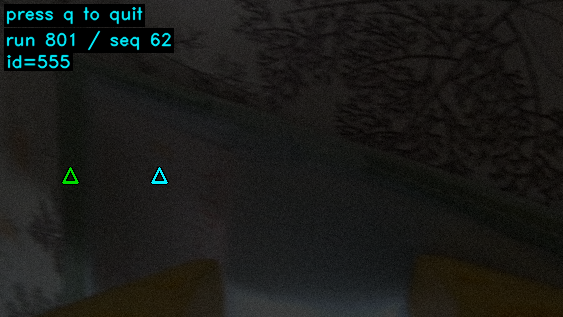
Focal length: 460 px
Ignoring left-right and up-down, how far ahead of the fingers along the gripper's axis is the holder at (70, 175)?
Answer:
~54 millimeters
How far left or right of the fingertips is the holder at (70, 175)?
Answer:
left by 79 millimeters
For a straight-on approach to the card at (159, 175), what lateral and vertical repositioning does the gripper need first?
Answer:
left by 42 millimeters and up by 3 millimeters
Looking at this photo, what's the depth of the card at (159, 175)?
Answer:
~121 millimeters
